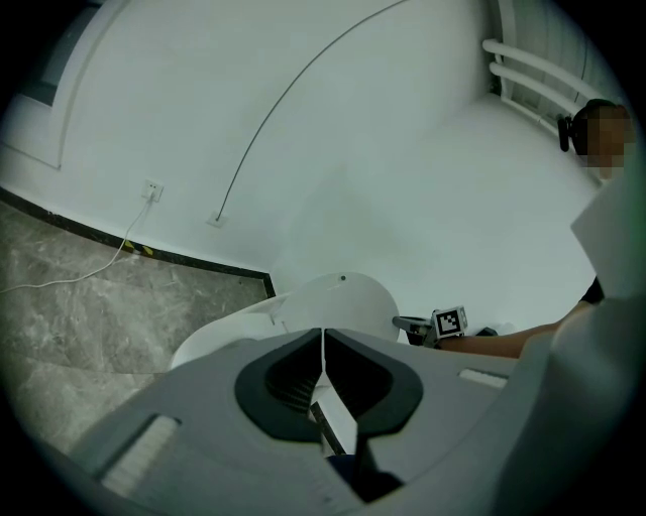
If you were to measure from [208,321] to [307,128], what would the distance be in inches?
43.79

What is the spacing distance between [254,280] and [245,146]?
0.997 m

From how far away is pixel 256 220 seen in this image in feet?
2.733

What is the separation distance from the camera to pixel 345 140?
2.200 feet

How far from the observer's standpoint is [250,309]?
50.8 centimetres

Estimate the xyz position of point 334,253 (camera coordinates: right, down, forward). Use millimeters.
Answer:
(72, -20, 981)

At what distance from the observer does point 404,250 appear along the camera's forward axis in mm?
760

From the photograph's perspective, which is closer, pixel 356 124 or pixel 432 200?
pixel 356 124

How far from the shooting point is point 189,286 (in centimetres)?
72.3

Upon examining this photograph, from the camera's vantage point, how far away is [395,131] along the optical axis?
71.2cm

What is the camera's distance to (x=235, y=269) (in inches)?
40.54

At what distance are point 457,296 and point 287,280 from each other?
1.081 meters

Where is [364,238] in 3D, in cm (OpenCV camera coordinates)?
(24.9, -11.0, 89.6)

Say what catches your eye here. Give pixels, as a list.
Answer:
- wall socket (154,190)
- lid (334,301)

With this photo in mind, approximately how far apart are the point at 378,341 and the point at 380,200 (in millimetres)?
965

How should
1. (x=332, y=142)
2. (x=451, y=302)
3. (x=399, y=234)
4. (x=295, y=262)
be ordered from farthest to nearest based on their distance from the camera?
(x=295, y=262) > (x=399, y=234) > (x=332, y=142) > (x=451, y=302)

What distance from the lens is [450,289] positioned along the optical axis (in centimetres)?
59.5

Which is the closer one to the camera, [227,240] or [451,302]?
[451,302]
